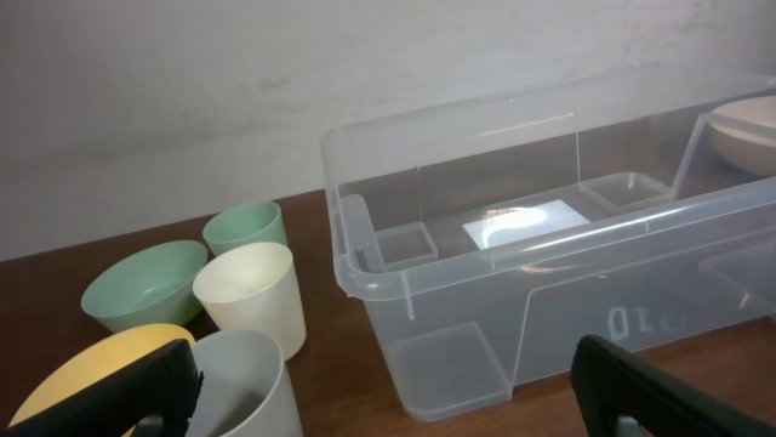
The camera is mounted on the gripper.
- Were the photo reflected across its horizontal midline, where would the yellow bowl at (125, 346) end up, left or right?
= left
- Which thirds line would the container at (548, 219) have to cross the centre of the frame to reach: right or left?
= left
